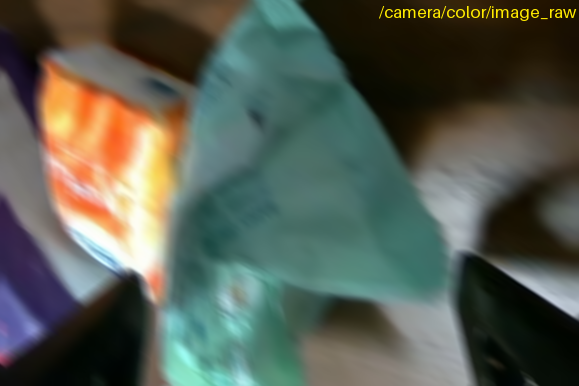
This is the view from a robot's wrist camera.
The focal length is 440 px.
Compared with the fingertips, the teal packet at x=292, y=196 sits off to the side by 0.1 cm right.
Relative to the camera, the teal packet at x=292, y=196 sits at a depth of 8.8 cm.
